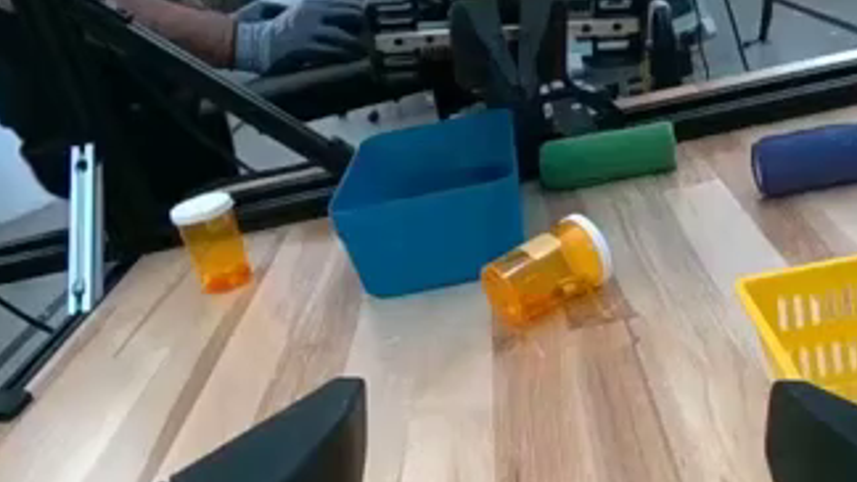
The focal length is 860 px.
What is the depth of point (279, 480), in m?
0.07
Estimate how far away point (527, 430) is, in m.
0.41
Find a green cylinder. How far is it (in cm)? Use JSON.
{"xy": [612, 154], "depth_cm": 69.2}
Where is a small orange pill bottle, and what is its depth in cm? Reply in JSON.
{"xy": [554, 266], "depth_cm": 51.4}
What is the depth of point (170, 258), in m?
0.75
